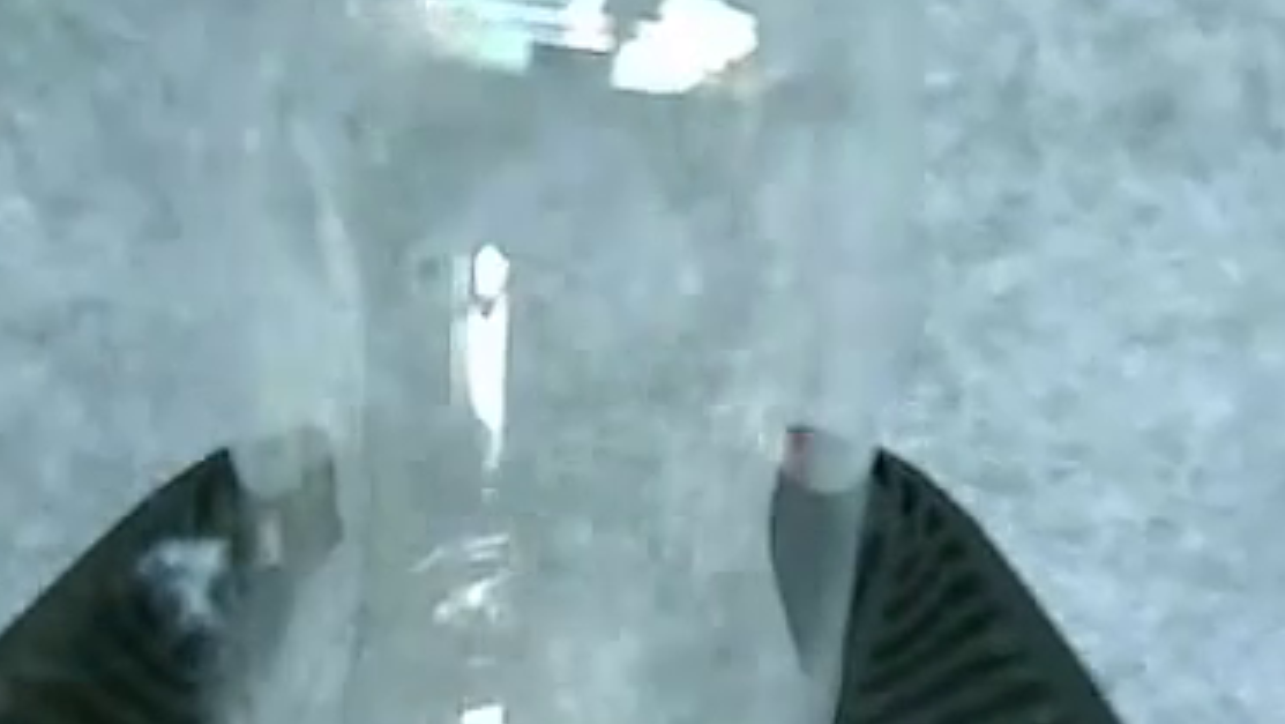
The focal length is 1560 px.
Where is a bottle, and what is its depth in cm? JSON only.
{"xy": [587, 8], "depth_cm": 12.7}
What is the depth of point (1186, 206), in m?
0.140
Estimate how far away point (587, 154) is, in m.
0.131
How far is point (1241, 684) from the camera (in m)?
0.164
